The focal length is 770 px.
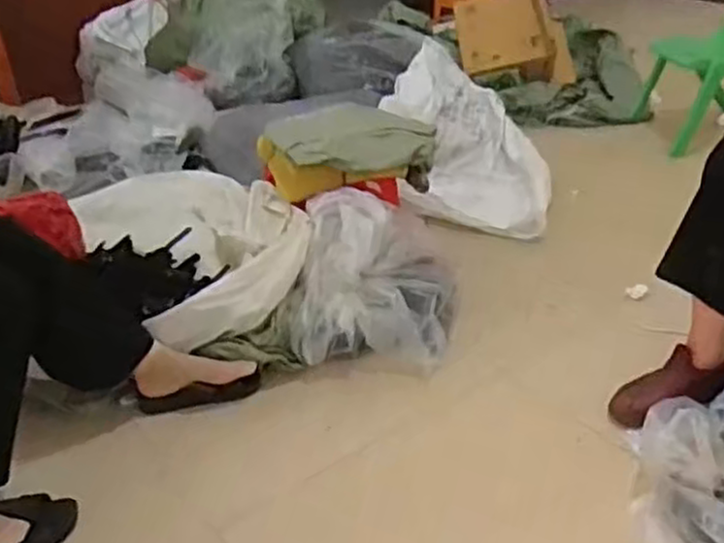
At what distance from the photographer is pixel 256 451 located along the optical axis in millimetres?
1235

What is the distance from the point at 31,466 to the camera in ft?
3.923

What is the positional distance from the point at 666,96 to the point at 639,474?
1690 millimetres

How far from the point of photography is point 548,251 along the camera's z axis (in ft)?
5.862

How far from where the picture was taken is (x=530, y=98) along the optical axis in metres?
2.400

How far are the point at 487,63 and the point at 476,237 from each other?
0.851 m

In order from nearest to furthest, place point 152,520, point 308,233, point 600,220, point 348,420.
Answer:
point 152,520 → point 348,420 → point 308,233 → point 600,220

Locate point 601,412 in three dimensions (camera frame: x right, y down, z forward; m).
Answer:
(0.397, 0.233, 1.273)

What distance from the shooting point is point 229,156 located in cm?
228.9

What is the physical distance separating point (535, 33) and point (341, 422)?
5.422 feet

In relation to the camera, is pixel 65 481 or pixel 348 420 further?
pixel 348 420

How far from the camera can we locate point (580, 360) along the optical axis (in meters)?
1.354

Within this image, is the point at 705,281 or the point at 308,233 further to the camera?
the point at 308,233

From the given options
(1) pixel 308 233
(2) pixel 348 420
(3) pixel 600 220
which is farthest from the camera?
(3) pixel 600 220

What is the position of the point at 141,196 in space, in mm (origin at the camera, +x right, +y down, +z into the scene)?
(-472, -159, 1667)

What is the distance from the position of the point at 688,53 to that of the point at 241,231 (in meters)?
1.400

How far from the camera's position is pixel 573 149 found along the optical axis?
2282 millimetres

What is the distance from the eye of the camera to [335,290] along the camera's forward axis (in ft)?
4.750

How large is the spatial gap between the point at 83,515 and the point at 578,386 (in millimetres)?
818

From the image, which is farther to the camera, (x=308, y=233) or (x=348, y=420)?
(x=308, y=233)

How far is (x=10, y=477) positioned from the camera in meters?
1.175

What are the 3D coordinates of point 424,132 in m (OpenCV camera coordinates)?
(0.141, -0.312, 1.752)

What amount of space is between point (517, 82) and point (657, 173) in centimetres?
54.8
